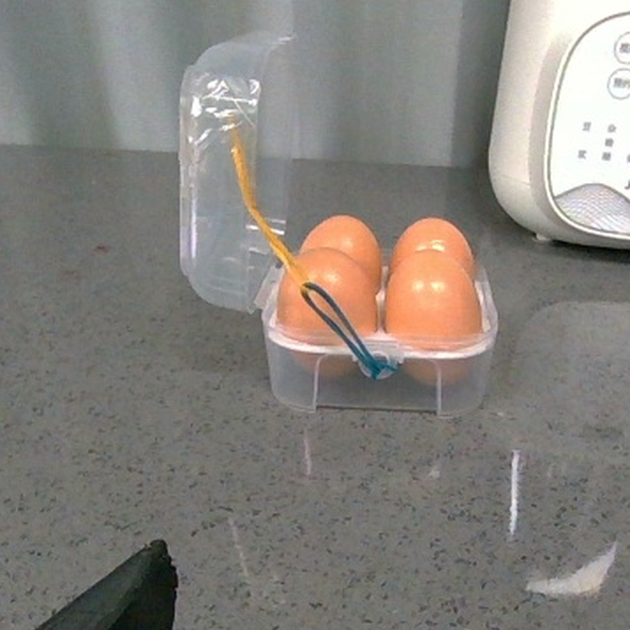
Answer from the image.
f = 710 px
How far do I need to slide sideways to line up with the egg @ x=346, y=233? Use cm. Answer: 3.2 cm to the left
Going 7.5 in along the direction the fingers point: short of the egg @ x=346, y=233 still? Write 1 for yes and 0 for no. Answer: 1
